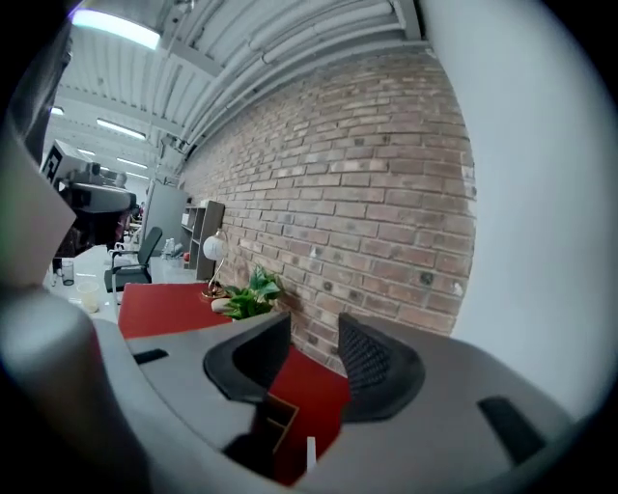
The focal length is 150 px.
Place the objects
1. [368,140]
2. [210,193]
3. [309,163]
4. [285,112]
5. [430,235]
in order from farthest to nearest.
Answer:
[210,193]
[285,112]
[309,163]
[368,140]
[430,235]

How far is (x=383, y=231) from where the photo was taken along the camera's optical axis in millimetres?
451

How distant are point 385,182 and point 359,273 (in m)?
0.328

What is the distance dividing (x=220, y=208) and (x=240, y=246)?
0.418 m

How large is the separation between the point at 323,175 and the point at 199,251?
100.7 centimetres

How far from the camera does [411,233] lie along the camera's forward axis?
0.405 metres

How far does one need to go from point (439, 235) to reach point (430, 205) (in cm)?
9.8

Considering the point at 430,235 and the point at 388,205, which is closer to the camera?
the point at 430,235

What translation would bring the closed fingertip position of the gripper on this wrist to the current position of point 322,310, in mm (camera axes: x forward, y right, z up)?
(426, 36, -211)

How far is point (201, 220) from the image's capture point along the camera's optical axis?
42.47 inches

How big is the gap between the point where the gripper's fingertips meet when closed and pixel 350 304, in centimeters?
43.1

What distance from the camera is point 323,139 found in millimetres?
610

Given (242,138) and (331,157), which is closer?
(331,157)

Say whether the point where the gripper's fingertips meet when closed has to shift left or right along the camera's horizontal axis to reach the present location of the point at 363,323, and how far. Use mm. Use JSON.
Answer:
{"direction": "right", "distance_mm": 37}

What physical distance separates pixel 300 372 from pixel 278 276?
0.410 meters

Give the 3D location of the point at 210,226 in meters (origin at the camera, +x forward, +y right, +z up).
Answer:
(0.960, -0.781, 0.120)

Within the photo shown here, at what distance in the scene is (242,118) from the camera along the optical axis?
1186 millimetres

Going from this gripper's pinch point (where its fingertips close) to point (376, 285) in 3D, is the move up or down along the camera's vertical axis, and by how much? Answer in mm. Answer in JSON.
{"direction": "down", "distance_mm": 88}

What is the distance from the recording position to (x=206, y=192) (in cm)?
136.6

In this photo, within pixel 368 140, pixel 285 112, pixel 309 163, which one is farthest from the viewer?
pixel 285 112

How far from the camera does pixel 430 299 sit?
355 mm

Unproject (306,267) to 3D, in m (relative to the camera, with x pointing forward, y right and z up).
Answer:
(0.590, -0.033, -0.105)

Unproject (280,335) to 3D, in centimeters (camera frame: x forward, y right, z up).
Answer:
(8.5, -2.3, -6.2)

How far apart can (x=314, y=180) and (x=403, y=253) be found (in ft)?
1.502

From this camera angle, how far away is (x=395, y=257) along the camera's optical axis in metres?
0.424

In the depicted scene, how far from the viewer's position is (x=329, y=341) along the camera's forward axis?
498 mm

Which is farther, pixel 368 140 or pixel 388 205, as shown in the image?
pixel 368 140
